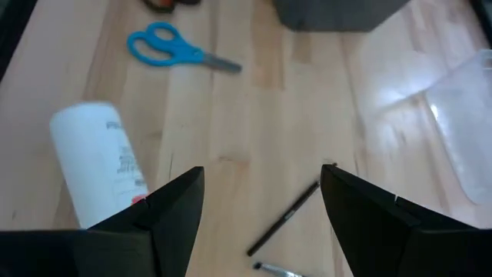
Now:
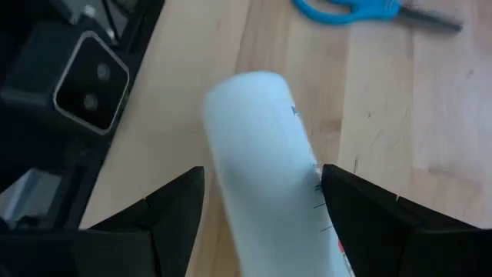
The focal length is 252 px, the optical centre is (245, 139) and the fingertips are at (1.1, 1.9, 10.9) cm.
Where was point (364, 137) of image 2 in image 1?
[177, 141]
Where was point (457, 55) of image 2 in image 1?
[239, 85]
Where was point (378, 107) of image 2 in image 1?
[189, 120]
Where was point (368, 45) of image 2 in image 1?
[184, 80]
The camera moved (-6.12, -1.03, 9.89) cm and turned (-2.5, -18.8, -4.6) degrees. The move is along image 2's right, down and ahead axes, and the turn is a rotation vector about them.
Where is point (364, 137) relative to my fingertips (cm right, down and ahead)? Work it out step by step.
In image 1: (177, 141)
Lens distortion: small
Corrected for the turn = (177, 141) rotated by (2.5, 18.8, 4.6) degrees = (262, 128)
Parallax in x = 262 − 364 = -102 px
Pixels from centre = 262 − 245 = 17 px
Depth = (focal length × move right − pixels from centre × move ahead) ÷ parallax = (252 × (-6.12) − 17 × 9.89) ÷ (-102) = (-1542.24 − 168.13) ÷ (-102) = -1710.37 ÷ (-102) = 16.8 cm
Right of the camera = (x − centre x) × depth ÷ focal length = (364 − 245) × 16.8 ÷ 252 = 7.9 cm
Down from the camera = (y − centre y) × depth ÷ focal length = (137 − 139) × 16.8 ÷ 252 = -0.1 cm
From the fingertips = (right, down, depth) − fingertips = (7.9, -0.1, 16.8) − (1.1, 1.9, 10.9) = (6.8, -2.0, 5.9) cm
Between the fingers? no
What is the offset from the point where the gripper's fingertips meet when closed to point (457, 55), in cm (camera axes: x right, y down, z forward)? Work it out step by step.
In image 1: (239, 85)
Lens distortion: small
Corrected for the turn = (239, 85) rotated by (2.5, 18.8, 4.6) degrees = (330, 73)
Parallax in x = 330 − 457 = -127 px
Pixels from centre = 330 − 245 = 85 px
Depth = (focal length × move right − pixels from centre × move ahead) ÷ parallax = (252 × (-6.12) − 85 × 9.89) ÷ (-127) = (-1542.24 − 840.65) ÷ (-127) = -2382.89 ÷ (-127) = 18.8 cm
Right of the camera ≈ 16.0 cm
Down from the camera ≈ -6.4 cm
From the fingertips = (right, down, depth) − fingertips = (16.0, -6.4, 18.8) − (1.1, 1.9, 10.9) = (14.9, -8.3, 7.9) cm
Between the fingers? no
